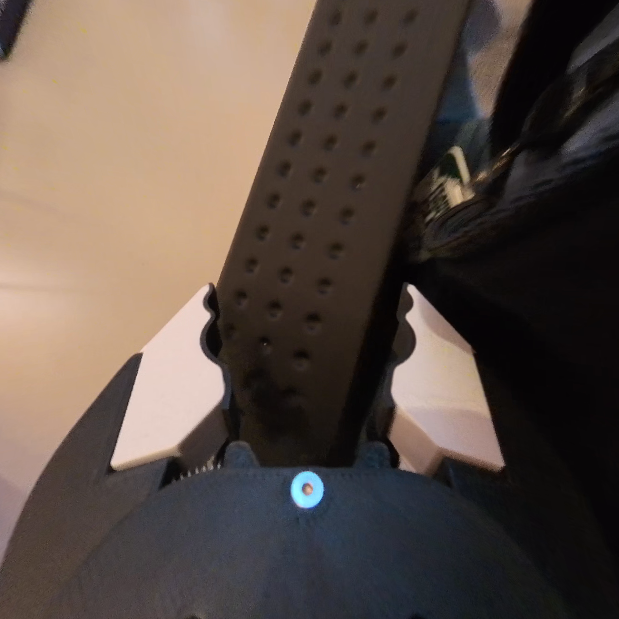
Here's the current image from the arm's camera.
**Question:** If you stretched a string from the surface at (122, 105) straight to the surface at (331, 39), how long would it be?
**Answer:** 20.4 centimetres.

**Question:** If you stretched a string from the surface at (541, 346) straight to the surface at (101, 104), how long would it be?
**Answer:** 38.5 centimetres.

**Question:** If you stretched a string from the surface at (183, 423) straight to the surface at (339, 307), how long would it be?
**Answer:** 9.9 centimetres.

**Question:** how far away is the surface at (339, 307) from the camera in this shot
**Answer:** 14.6 centimetres.

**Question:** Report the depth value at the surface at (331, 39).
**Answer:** 17.4 centimetres.

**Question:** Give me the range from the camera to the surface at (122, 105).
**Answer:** 24.4 centimetres.

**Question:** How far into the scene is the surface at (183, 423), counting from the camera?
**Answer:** 6.5 centimetres.

